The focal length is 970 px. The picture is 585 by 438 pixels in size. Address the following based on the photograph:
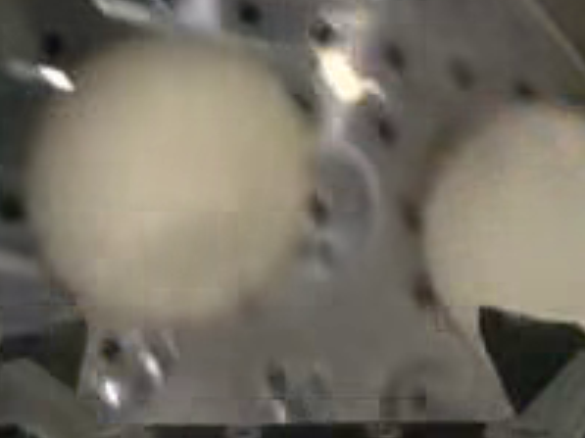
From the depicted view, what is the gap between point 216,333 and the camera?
28.9cm

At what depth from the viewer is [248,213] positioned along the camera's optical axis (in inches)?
9.49

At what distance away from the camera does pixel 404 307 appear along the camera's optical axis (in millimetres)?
311

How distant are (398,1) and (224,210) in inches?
3.87

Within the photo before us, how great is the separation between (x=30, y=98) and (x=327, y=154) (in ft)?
0.294

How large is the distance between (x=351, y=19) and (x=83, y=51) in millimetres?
81

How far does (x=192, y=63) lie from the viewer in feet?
0.795

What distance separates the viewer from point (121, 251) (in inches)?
9.31

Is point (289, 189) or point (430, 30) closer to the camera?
point (289, 189)

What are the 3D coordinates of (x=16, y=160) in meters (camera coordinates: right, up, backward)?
(-0.075, 0.016, -0.258)

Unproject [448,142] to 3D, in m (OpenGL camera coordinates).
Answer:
(0.049, 0.025, -0.307)

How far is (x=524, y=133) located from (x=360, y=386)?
93 mm

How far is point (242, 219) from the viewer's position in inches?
9.49

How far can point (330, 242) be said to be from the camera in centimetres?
29.8

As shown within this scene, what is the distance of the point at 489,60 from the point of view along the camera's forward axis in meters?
0.308

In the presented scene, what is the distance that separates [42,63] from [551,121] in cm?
14.9

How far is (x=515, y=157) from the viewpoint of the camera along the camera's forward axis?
282 mm

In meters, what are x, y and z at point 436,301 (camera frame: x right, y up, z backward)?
(0.045, -0.025, -0.314)

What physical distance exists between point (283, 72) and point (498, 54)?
0.073 meters
